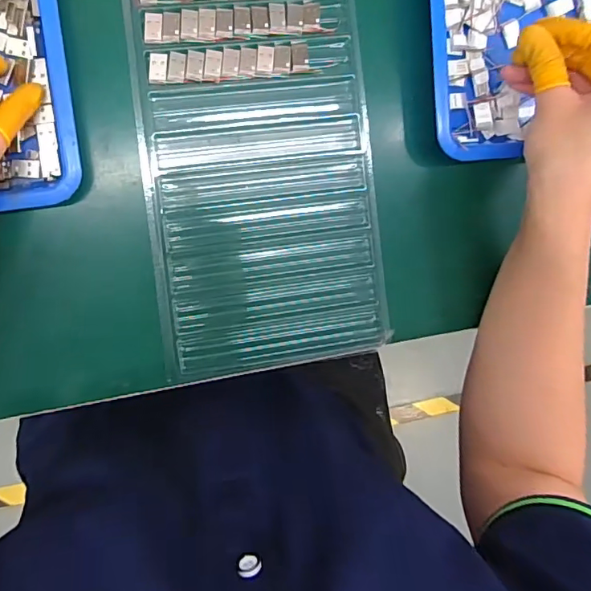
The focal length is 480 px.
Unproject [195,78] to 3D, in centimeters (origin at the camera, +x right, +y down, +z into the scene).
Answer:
(-6.9, -15.0, 29.8)

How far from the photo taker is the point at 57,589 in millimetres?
234

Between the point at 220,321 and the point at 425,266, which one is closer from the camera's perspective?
the point at 220,321

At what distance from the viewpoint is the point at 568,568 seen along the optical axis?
299 millimetres

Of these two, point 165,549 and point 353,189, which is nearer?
point 165,549

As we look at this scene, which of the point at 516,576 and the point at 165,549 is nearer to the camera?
the point at 165,549

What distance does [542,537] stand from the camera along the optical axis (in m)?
0.316

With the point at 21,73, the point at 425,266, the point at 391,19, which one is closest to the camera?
the point at 21,73

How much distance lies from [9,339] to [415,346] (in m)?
1.015

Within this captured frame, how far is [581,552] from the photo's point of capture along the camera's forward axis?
12.29 inches

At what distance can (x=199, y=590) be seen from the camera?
22.7 centimetres

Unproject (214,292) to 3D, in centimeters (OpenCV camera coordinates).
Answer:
(-5.9, -0.6, 34.0)

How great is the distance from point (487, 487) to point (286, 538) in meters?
0.206

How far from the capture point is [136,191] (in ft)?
1.030

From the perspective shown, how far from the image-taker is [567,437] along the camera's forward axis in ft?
1.261

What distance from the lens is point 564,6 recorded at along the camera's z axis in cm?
35.2

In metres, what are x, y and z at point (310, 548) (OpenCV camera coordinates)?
(0.004, 0.111, 0.253)

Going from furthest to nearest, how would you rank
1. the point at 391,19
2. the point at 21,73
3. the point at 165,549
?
1. the point at 391,19
2. the point at 21,73
3. the point at 165,549

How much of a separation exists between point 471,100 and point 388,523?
0.282 m

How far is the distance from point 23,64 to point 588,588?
42.8 cm

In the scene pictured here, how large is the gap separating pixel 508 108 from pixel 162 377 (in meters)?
0.321

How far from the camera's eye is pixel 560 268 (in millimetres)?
331
